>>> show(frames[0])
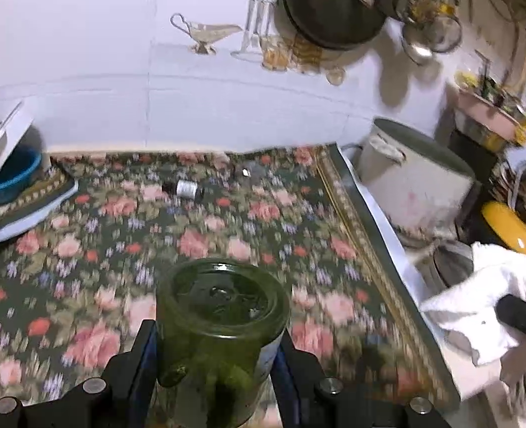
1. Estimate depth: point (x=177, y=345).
Maybe 8.5 centimeters.
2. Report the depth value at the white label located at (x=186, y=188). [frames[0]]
It's roughly 50.9 centimeters from the lens.
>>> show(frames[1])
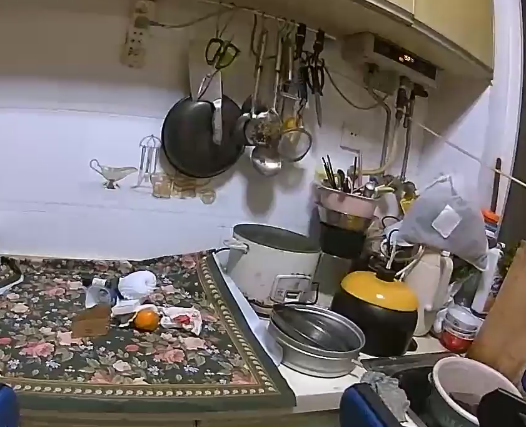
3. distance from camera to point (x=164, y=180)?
Estimated at 100.8 centimeters.
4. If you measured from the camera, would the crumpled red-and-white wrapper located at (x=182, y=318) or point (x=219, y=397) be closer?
Point (x=219, y=397), it seems.
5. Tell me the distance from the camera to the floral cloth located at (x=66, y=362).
55.6 centimeters, roughly.
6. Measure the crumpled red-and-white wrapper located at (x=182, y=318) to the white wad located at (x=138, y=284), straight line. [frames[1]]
I'd say 12.0 centimeters.
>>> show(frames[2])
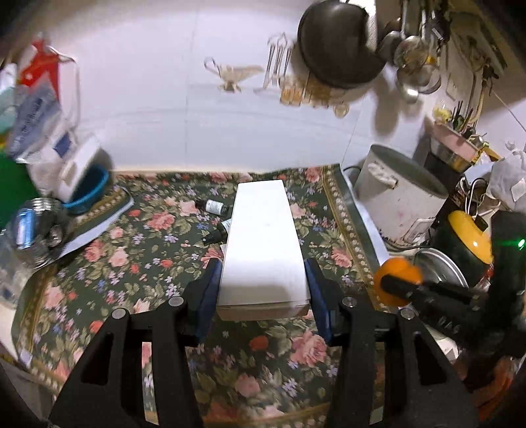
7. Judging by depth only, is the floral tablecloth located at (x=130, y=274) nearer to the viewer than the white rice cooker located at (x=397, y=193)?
yep
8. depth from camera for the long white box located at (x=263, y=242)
Around 12.5 centimeters.
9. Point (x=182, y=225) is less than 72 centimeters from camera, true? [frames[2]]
yep
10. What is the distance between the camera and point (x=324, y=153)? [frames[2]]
Looks like 50.3 centimeters.
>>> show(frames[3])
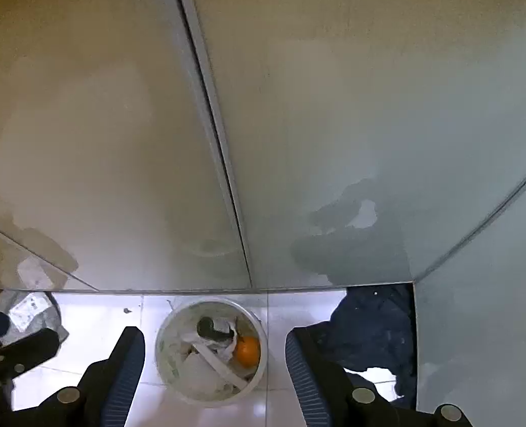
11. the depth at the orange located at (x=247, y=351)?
Looks like 49.6 centimeters.
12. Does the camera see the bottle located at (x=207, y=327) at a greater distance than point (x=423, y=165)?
yep
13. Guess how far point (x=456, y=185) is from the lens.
22.9 centimeters, roughly.
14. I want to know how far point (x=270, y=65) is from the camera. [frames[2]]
34.4 centimeters from the camera.
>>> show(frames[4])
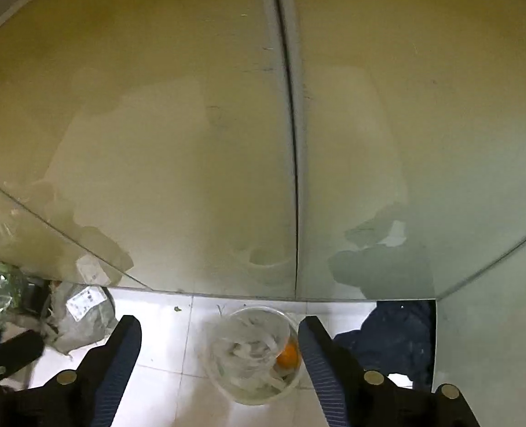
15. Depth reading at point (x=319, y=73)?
Estimated at 11.3 centimeters.
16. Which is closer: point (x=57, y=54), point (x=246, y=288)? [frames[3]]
Point (x=57, y=54) is the nearer one.
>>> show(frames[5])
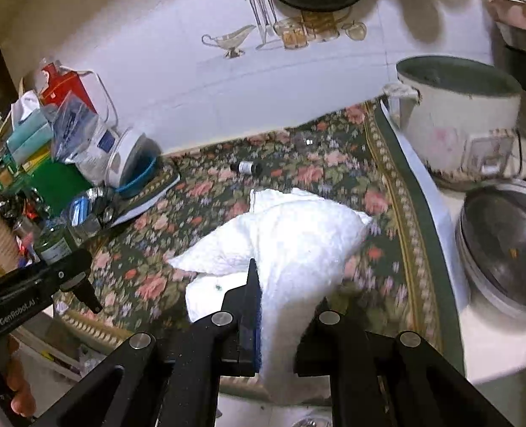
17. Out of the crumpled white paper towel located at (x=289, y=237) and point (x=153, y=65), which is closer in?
That would be the crumpled white paper towel located at (x=289, y=237).
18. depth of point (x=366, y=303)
Roughly 28.9 centimeters from the viewpoint.
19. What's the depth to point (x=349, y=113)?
The camera is 53.0 centimeters from point (x=349, y=113).
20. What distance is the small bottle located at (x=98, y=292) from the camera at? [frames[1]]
75.8 centimeters from the camera.
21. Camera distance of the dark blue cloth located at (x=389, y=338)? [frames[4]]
I'd estimate 53.0 centimeters.
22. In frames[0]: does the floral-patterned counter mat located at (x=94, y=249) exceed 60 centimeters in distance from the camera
nope
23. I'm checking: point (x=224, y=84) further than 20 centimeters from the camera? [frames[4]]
nope
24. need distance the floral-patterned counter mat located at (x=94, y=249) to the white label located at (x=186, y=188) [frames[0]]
The distance is about 19.1 centimeters.
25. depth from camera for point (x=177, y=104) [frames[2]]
36.9 centimeters or so.
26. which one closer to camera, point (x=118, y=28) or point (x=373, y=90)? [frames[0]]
Point (x=118, y=28) is nearer the lens.
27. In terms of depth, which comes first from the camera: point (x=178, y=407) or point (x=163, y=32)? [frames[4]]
Point (x=163, y=32), it seems.
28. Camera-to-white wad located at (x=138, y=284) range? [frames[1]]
Looks like 76.6 centimeters.
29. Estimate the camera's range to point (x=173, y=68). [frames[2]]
Estimated at 31.3 centimeters.
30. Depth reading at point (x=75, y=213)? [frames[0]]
Point (x=75, y=213) sits about 42.4 centimeters away.
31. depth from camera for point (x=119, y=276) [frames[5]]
Looks like 45.1 centimeters.
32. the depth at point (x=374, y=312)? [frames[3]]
The depth is 57.4 centimeters.
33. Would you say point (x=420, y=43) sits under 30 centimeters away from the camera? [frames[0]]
nope
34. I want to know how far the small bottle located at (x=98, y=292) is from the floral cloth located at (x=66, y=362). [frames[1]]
I get 22.0 centimeters.
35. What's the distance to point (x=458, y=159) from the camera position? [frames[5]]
Looks like 30.3 centimeters.
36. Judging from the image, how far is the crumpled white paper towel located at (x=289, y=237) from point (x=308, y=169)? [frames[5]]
My estimate is 43.4 centimeters.
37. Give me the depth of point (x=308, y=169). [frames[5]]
Estimated at 51.8 centimeters.
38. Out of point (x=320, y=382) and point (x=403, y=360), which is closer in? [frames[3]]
That's point (x=320, y=382).
